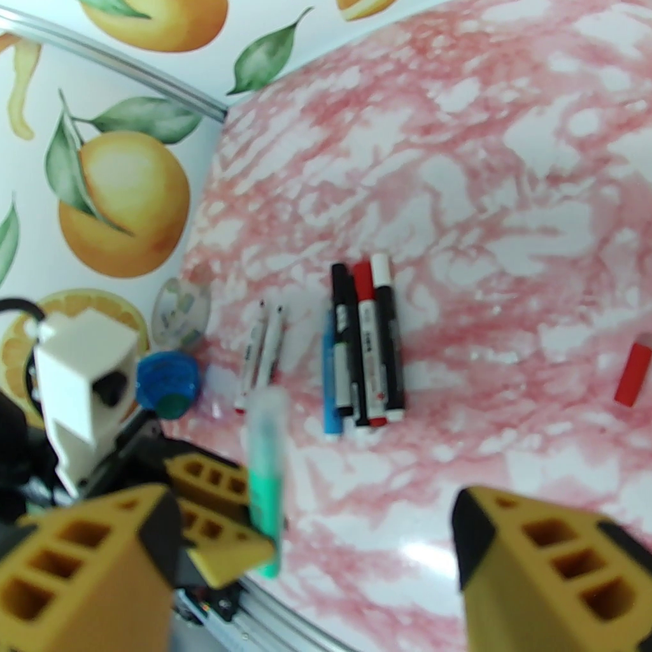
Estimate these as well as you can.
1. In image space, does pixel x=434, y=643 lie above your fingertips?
No
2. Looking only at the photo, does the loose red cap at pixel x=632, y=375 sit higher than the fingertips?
Yes
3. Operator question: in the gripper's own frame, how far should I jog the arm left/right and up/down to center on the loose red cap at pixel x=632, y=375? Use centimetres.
Right by 18.6cm, then down by 4.1cm
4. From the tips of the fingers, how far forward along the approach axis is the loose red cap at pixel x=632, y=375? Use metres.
0.097m
